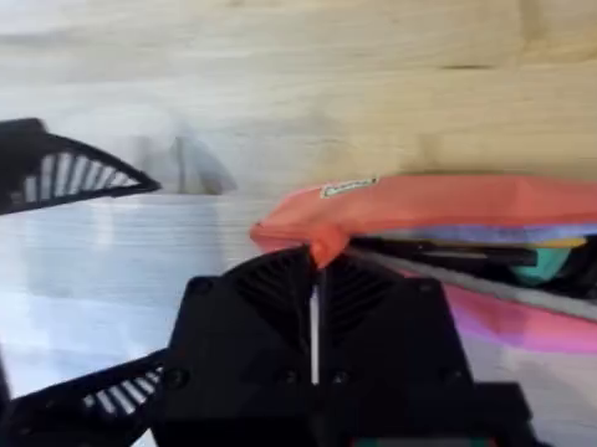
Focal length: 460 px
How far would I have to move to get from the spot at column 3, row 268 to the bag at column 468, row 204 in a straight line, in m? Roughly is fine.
Roughly 0.40 m in a straight line.
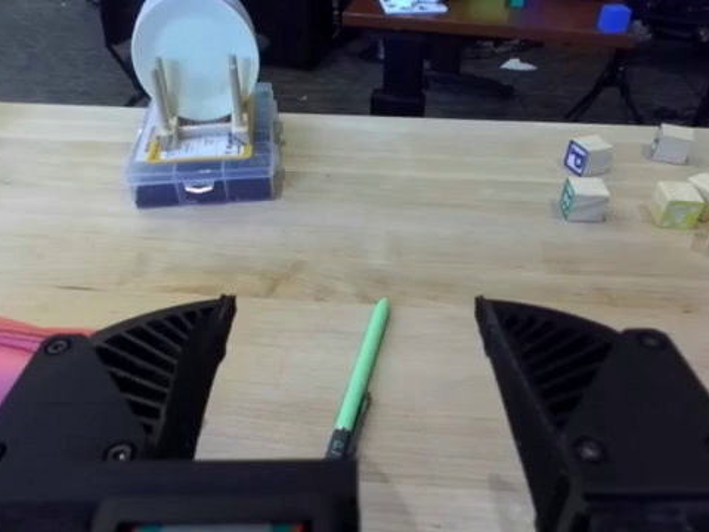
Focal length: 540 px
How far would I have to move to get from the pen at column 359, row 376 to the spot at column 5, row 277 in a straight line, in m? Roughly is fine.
Roughly 0.30 m in a straight line.
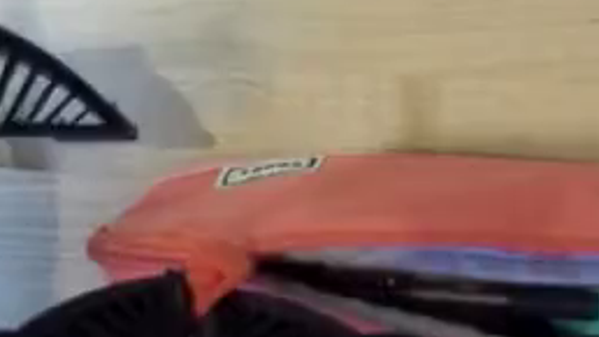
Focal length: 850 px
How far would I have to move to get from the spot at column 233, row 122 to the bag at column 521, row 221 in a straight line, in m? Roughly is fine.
Roughly 0.14 m in a straight line.
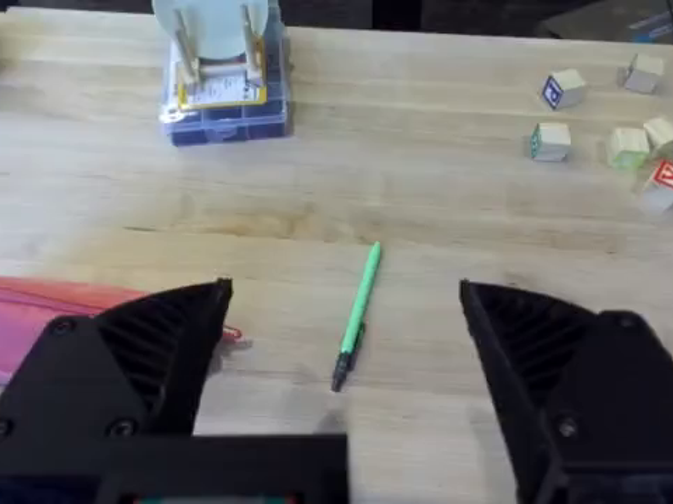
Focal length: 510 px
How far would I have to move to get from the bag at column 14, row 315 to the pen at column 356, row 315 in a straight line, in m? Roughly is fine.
Roughly 0.27 m in a straight line.
